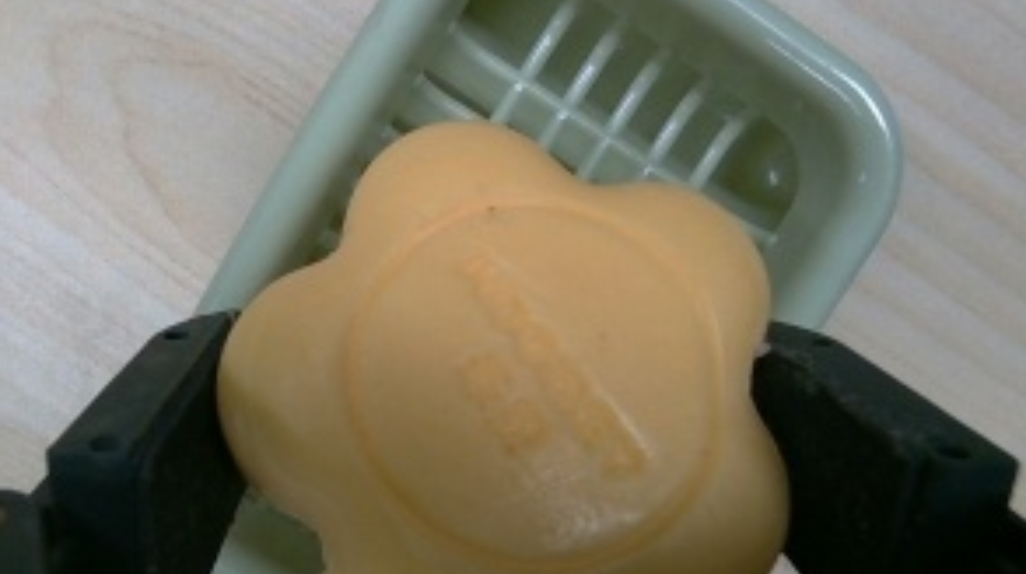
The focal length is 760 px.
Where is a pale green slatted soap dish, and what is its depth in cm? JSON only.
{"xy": [562, 29], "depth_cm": 13.2}
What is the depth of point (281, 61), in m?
0.15
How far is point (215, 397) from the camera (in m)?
0.09
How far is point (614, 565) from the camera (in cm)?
7.1
